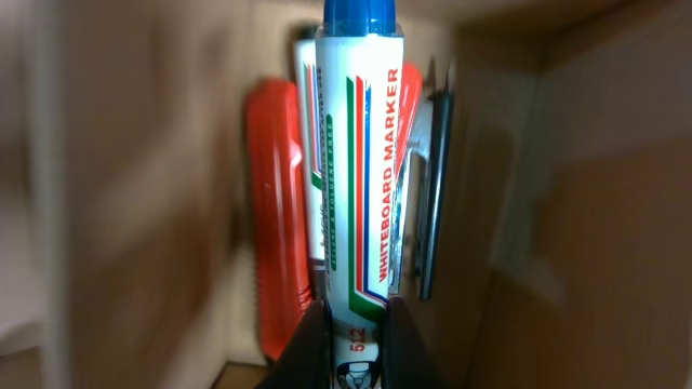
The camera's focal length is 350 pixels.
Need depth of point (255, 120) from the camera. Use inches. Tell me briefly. Point (255, 120) appears at a camera distance of 5.8in.
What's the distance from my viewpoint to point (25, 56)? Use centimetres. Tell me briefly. Point (25, 56) lies at roughly 16.3cm from the camera.
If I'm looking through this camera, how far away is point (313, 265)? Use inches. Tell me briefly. Point (313, 265) lies at roughly 6.2in from the camera.
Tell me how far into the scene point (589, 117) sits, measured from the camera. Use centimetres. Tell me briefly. Point (589, 117) is at a depth of 11.9cm.
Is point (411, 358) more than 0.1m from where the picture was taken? No
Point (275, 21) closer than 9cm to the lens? No
